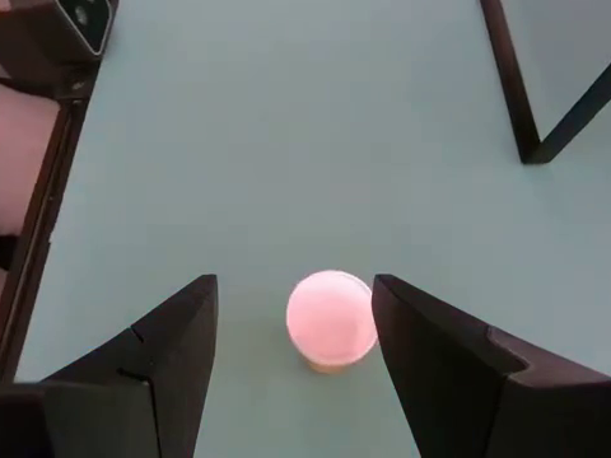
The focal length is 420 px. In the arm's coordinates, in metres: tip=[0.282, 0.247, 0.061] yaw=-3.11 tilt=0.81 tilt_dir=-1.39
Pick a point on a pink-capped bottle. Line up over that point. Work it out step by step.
Pink-capped bottle: pixel (331, 317)
Where the gripper would land: (307, 303)
Offset right in the picture: about 0.006 m
Offset up in the picture: about -0.003 m
Picture right, in the arm's axes = (cos(yaw), sin(yaw)) = (cos(-3.11), sin(-3.11)) = (-1.000, -0.032)
Picture up, in the arm's axes = (-sin(yaw), cos(yaw)) = (0.032, -1.000)
Move = offset right * picture right + offset up * picture up = 0.006 * (-1.000, -0.032) + (-0.003) * (0.032, -1.000) = (-0.006, 0.003) m
Target = tip + move = (0.282, 0.247) + (-0.006, 0.003) = (0.276, 0.250) m
Distance to move = sqrt((-0.006)^2 + 0.003^2) = 0.007 m
Lined up before the move (within 0.02 m)? 0.007 < 0.02, so yes
